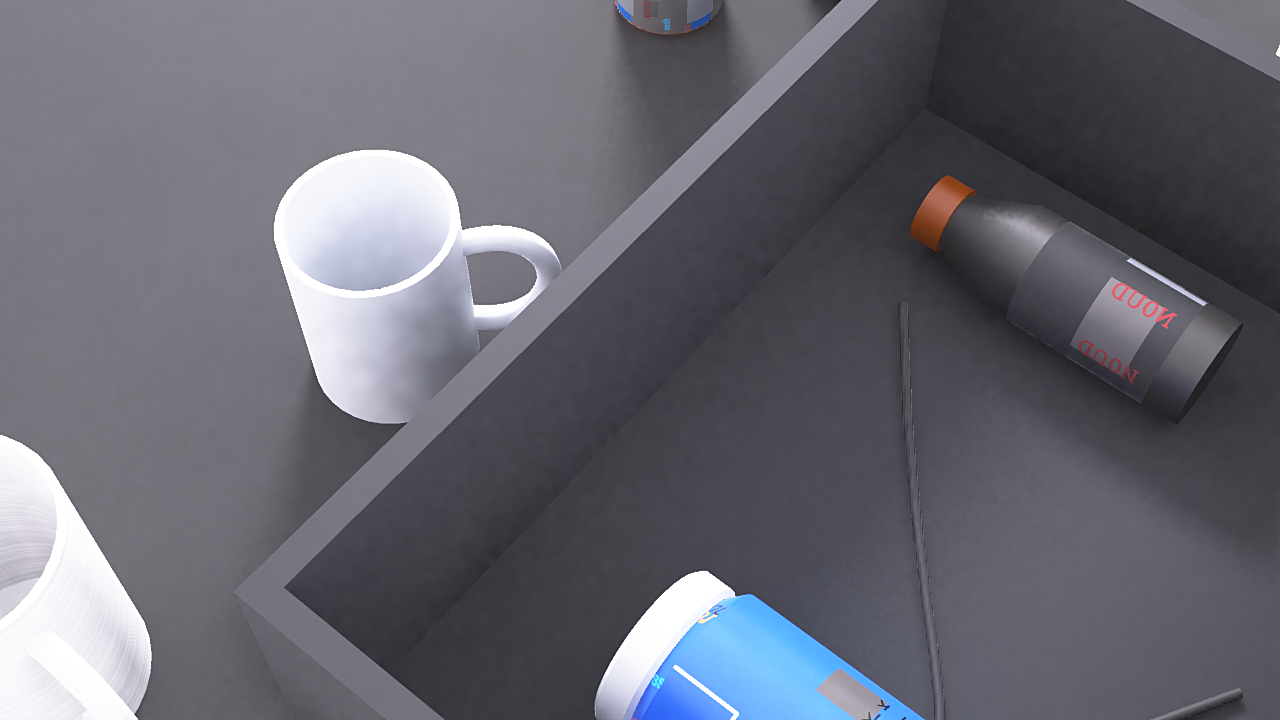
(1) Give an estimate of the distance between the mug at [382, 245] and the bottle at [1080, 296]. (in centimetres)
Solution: Around 28 cm.
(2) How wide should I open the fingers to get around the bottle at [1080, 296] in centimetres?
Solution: Around 5 cm.
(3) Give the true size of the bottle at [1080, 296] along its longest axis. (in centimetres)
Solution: Around 13 cm.
